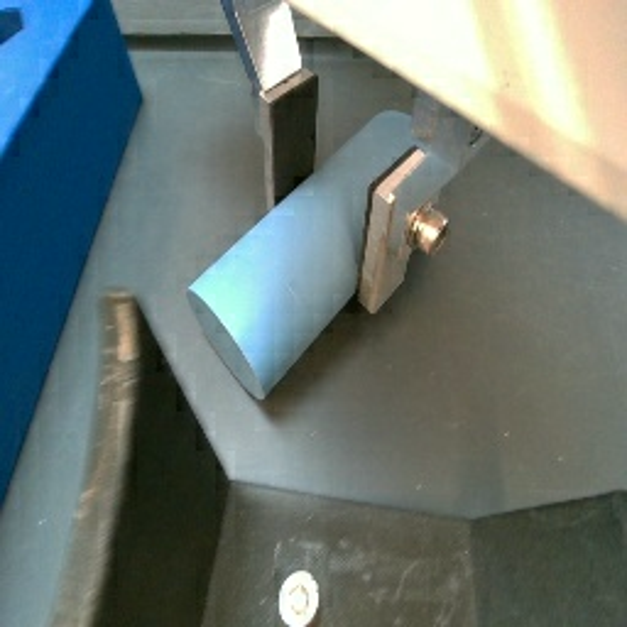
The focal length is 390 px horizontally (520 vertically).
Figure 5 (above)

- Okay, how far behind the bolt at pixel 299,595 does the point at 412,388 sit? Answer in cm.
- The point at 412,388 sits 3.8cm further back.
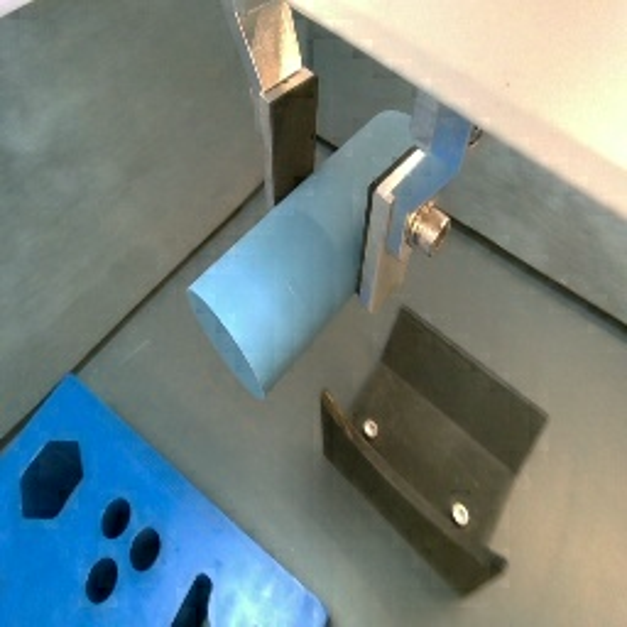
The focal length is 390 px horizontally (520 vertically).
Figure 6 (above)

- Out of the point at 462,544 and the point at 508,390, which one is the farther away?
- That would be the point at 508,390.
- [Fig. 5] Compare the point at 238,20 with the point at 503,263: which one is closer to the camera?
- Pretty sure it's the point at 238,20.
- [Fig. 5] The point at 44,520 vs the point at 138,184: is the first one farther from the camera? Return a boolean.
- False
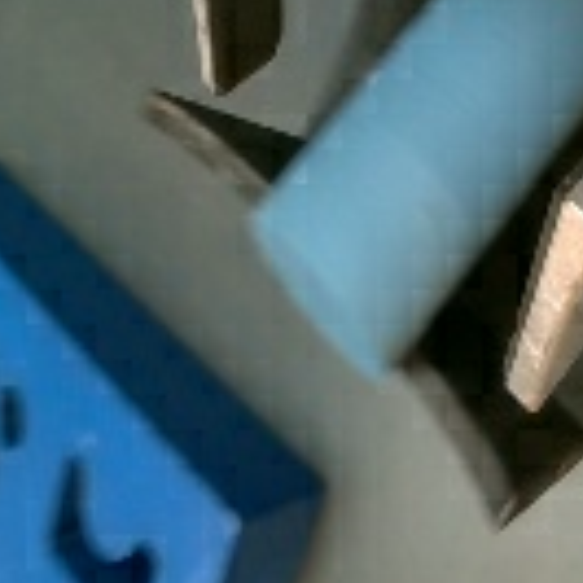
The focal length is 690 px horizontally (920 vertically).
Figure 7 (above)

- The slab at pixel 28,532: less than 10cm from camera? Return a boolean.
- False
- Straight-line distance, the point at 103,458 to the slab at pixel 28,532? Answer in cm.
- About 5.0cm, straight-line.
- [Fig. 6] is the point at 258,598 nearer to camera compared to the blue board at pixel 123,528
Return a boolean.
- True
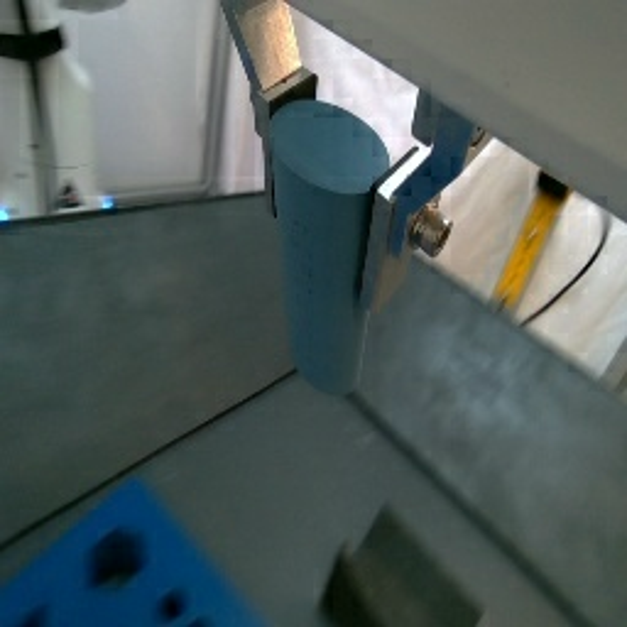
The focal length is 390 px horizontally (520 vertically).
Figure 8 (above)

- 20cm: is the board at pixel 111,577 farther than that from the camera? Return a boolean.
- True
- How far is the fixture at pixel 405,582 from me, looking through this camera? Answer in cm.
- Approximately 39.9cm.
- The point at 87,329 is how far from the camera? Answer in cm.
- Maybe 39.6cm.
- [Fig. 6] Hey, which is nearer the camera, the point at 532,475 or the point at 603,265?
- It's the point at 532,475.
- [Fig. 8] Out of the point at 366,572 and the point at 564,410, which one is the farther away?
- The point at 564,410.
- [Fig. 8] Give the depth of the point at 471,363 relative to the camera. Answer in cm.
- 54.8cm or so.
